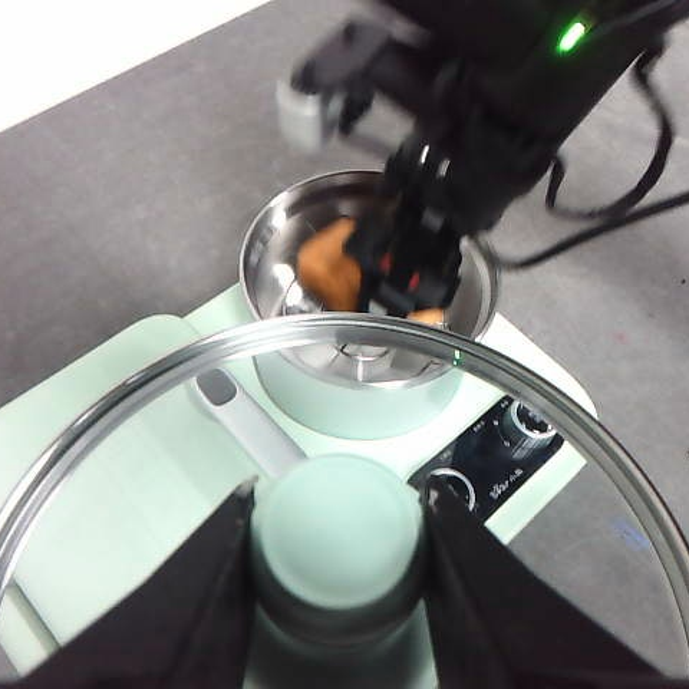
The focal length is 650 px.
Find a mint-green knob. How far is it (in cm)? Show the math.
Location: (338, 524)
Endpoints: (336, 455), (336, 643)
Span in the image = 643 - 455 = 188 px
Physical span ≈ 2.9 cm
Depth = focal length * physical span / span in the image = 650 * 2.9 / 188 = 10.0 cm
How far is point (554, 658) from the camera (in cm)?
6.9
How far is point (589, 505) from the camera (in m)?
0.470
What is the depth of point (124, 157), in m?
0.618
